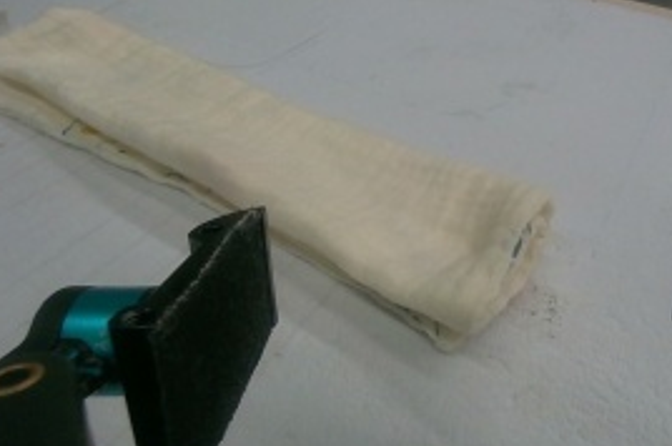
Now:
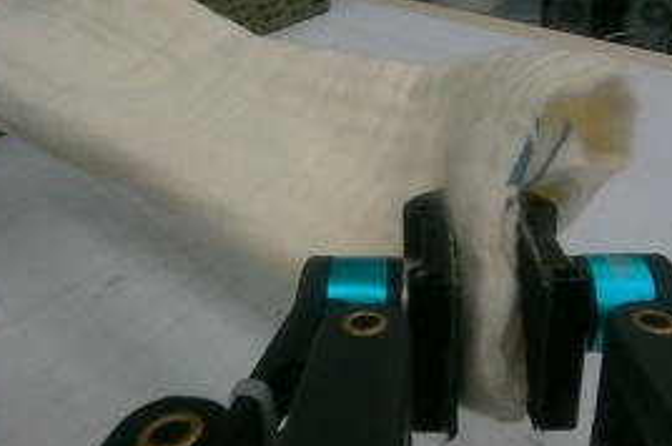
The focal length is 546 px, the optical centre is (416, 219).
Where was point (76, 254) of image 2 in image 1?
out of view
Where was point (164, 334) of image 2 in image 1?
[56, 184]
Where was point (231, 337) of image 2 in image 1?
[125, 181]
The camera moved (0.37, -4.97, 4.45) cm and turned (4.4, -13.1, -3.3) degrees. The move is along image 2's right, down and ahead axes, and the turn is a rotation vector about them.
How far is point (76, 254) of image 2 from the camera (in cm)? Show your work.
Match in image 1: out of view, so can't triangulate
Depth by eye ≈ 26.2 cm
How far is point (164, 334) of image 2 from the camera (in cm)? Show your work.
Match in image 1: (56, 184)
Lens distortion: small
With the camera's turn undone = (56, 184) rotated by (-4.4, 13.1, 3.3) degrees = (216, 213)
Disparity in y = 213 - 334 = -121 px
Pixels from centre = 213 - 219 = -6 px
Depth = (focal length * move down - pixels from centre * move ahead) / disparity = (546 * (-4.97) - (-6) * 4.45) / (-121) = (-2713.62 - (-26.7)) / (-121) = -2686.92 / (-121) = 22.2 cm
